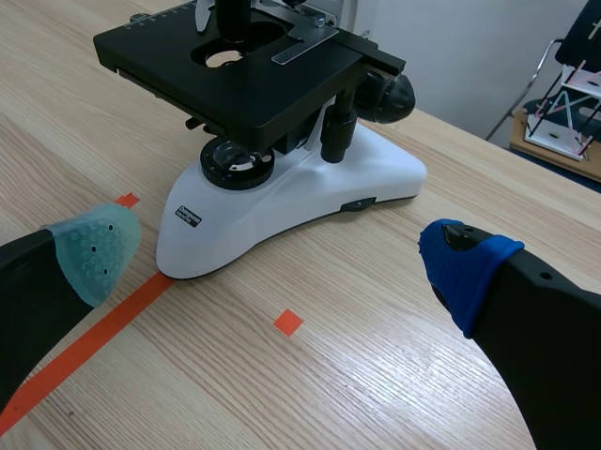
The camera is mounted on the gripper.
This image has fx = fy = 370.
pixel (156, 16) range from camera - 254 millimeters
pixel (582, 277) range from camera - 394 millimeters
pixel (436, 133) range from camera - 531 millimeters
